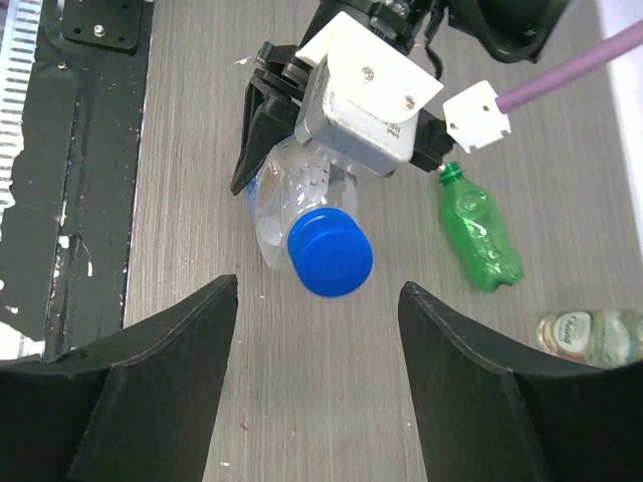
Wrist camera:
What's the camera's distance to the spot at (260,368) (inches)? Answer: 15.3 inches
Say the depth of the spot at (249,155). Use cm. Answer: 24.5 centimeters
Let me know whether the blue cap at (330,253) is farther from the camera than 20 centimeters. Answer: no
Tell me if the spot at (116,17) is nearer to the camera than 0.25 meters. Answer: no
